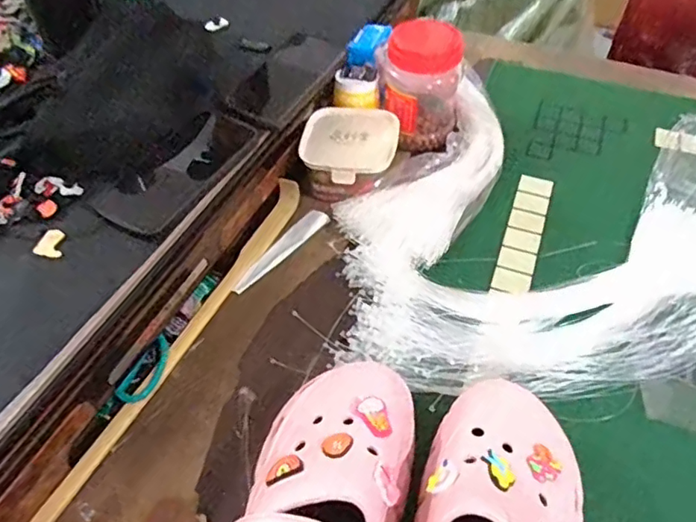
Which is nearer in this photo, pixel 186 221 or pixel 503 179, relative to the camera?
pixel 186 221

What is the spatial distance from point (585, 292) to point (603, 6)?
6.374 ft

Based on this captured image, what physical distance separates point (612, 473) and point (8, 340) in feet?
1.69

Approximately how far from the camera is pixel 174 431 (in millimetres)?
495

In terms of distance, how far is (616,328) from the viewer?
540 millimetres

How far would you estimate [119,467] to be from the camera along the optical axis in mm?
476

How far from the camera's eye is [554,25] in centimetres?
114.5

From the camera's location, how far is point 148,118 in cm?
59.4

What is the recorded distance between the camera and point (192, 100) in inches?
24.47

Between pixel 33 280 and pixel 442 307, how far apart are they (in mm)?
369

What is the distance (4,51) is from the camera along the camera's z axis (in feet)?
2.14

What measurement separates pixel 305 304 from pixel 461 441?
23.2 centimetres

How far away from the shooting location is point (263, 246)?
2.081ft

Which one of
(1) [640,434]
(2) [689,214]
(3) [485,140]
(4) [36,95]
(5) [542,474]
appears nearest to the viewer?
(5) [542,474]

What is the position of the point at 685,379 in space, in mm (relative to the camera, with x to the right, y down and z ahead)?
(306, 107, 509)

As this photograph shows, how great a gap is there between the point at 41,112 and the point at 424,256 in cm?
40.4

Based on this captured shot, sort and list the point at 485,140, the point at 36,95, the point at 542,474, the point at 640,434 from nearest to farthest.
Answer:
the point at 542,474 → the point at 640,434 → the point at 36,95 → the point at 485,140

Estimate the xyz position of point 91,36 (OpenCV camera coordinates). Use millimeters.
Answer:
(-257, -225, 563)

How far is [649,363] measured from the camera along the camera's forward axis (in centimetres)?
51.6

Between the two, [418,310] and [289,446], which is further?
[418,310]

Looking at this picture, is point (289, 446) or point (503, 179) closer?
point (289, 446)

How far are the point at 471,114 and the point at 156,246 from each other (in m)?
0.43

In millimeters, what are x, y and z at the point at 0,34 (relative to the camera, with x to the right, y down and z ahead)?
(-414, -270, 670)
